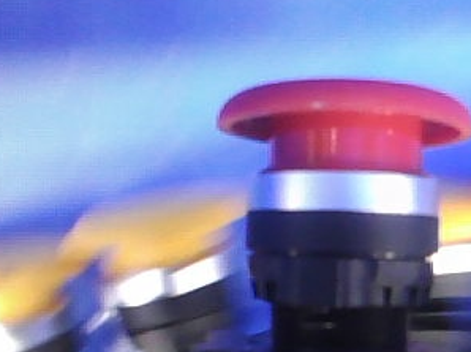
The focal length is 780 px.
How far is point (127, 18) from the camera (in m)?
0.18
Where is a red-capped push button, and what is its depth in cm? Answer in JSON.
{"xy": [361, 125], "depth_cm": 10.0}
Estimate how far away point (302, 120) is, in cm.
10.1
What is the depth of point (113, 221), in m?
0.16
